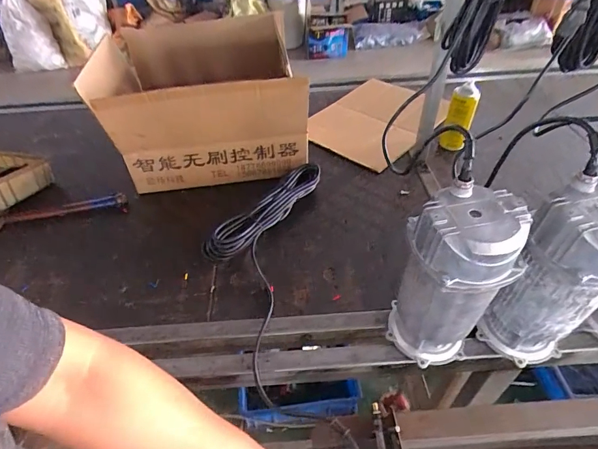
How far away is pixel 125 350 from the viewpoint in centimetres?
37.5

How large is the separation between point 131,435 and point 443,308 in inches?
15.88

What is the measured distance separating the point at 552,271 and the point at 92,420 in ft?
1.783

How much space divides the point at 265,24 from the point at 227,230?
1.870 ft

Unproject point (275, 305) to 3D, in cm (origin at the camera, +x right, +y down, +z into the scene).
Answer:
(-4.7, 15.6, 72.8)

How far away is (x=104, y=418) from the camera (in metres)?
0.339

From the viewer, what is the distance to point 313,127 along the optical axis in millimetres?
1177

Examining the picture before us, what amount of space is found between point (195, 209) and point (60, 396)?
0.687m

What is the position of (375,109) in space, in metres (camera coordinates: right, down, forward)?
(0.276, -0.415, 1.380)

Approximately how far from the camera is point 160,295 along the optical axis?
29.95 inches

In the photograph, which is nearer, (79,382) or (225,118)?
(79,382)

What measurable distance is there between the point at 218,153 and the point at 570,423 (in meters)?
0.835

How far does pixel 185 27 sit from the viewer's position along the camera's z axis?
1.033m

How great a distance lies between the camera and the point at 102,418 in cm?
33.9

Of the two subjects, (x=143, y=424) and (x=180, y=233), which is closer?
(x=143, y=424)

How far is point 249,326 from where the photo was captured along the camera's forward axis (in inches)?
27.24

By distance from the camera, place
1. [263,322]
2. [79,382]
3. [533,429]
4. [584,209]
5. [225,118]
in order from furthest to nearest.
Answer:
[225,118]
[263,322]
[533,429]
[584,209]
[79,382]

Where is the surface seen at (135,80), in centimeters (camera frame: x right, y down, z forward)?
(-45.5, -39.9, 103.3)

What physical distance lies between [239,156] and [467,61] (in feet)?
1.740

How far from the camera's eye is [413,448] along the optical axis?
1.903 feet

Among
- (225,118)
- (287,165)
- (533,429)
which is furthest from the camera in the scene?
(287,165)

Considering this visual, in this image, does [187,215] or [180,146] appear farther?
[187,215]

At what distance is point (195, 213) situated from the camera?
3.230 ft
